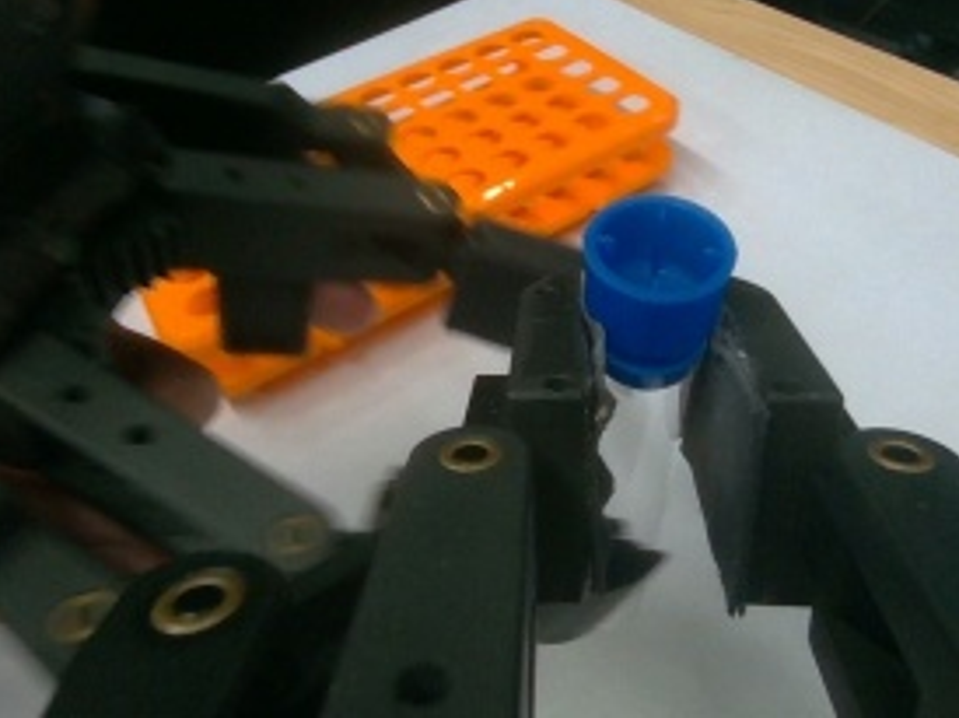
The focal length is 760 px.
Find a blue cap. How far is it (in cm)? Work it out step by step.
Position in the image: (656, 243)
Opposite edges: (659, 197), (659, 383)
Apparent span = 383 - 197 = 186 px
Physical span: about 1.9 cm
Depth = focal length * physical span / apparent span = 760 * 1.9 / 186 = 7.8 cm
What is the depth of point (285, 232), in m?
0.13
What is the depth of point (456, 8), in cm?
55.4
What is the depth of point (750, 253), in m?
0.35
